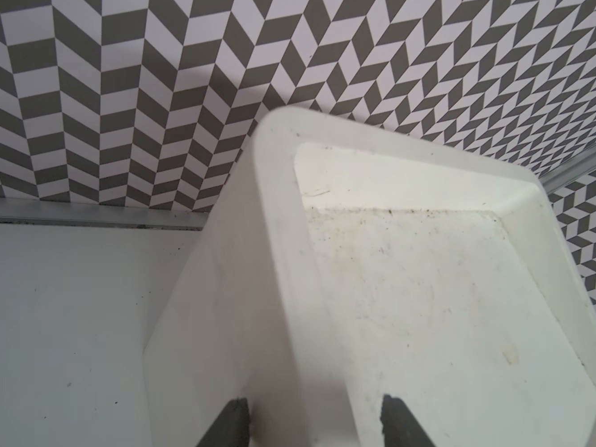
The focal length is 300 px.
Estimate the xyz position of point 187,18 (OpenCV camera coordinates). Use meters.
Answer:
(-0.076, -0.133, 0.212)

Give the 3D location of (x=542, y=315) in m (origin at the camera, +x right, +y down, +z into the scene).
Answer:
(0.187, 0.066, 0.227)

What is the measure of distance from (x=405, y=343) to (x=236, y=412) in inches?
3.80

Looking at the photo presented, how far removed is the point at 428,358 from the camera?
15.1 centimetres

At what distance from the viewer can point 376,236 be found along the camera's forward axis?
170 mm

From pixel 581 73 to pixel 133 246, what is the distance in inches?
22.63

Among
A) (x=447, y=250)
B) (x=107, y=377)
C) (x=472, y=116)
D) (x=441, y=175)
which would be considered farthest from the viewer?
(x=472, y=116)

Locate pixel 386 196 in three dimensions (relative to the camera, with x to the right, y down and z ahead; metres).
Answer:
(0.051, -0.014, 0.171)

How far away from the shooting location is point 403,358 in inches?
5.69

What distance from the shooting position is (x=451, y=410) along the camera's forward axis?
0.145 meters

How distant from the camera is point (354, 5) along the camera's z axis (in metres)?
0.236

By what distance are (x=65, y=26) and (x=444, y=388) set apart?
0.302 m

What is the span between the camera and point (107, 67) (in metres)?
0.227

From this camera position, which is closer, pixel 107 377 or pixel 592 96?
pixel 107 377

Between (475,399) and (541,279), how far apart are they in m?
0.141

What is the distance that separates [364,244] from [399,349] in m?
0.052

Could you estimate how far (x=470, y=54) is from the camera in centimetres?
30.7

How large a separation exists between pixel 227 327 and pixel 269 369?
0.104 ft

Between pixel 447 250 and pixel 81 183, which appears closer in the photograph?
pixel 447 250

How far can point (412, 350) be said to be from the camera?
149mm

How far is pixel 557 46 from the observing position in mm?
327

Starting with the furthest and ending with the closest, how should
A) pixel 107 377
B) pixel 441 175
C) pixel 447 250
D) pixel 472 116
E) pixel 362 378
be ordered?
pixel 472 116 → pixel 107 377 → pixel 447 250 → pixel 441 175 → pixel 362 378

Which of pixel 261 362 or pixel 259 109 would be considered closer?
pixel 261 362
